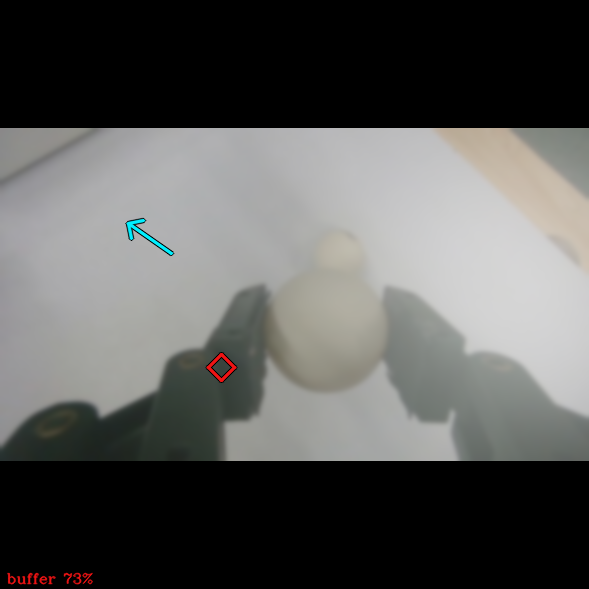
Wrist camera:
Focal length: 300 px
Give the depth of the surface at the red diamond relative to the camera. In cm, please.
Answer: 7
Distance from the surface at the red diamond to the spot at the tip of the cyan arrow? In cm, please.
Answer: 22
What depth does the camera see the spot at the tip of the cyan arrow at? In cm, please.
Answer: 25
